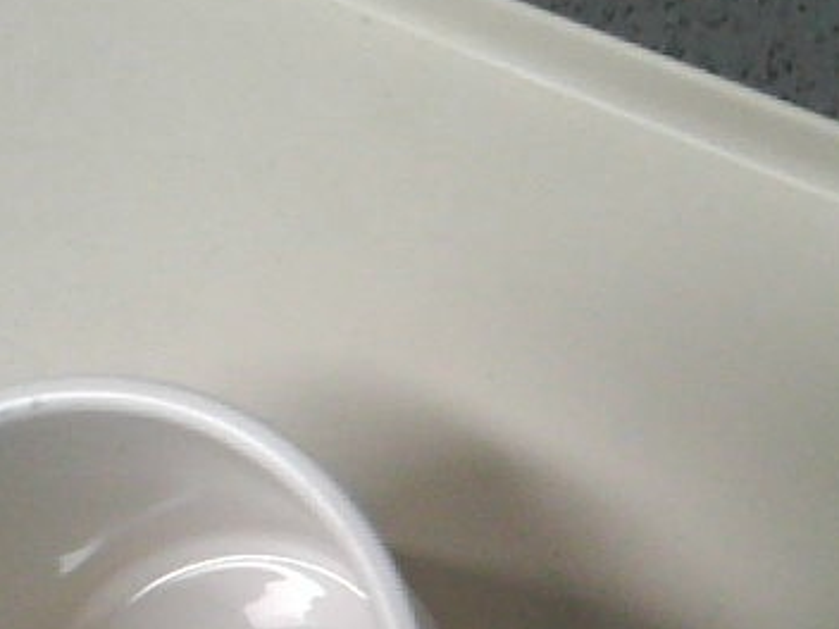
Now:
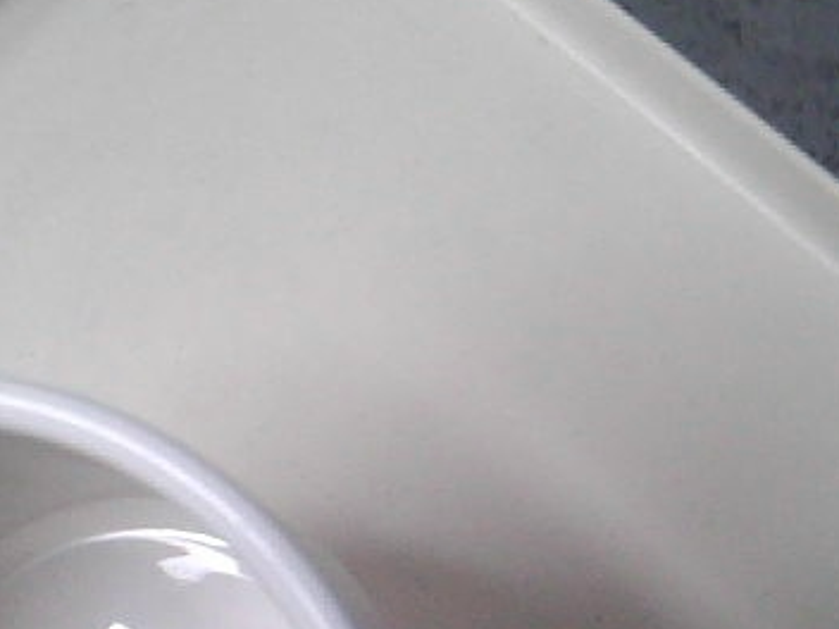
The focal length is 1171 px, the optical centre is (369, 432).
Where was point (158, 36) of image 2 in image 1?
[6, 121]
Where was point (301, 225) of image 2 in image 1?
[179, 254]
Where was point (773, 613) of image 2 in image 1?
[737, 497]
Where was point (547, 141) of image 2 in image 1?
[395, 109]
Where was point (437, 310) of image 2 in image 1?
[329, 297]
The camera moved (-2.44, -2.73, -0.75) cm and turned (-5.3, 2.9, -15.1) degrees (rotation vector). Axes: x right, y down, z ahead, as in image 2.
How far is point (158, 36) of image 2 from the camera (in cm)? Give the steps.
In image 1: (6, 121)
Lens distortion: small
Corrected for the turn = (6, 121) rotated by (5.3, -2.9, 15.1) degrees = (41, -100)
Shift in y = -100 − 36 = -136 px
Pixels from centre = -100 − 432 = -532 px
Depth = (focal length × move down − pixels from centre × move ahead) / shift = (1171 × (-2.73) − (-532) × (-0.75)) / (-136) = (-3196.83 − 399) / (-136) = -3595.83 / (-136) = 26.4 cm
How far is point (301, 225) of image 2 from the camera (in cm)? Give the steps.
In image 1: (179, 254)
Lens distortion: small
Corrected for the turn = (179, 254) rotated by (5.3, -2.9, 15.1) degrees = (183, 88)
Shift in y = 88 − 225 = -137 px
Pixels from centre = 88 − 432 = -344 px
Depth = (focal length × move down − pixels from centre × move ahead) / shift = (1171 × (-2.73) − (-344) × (-0.75)) / (-137) = (-3196.83 − 258) / (-137) = -3454.83 / (-137) = 25.2 cm
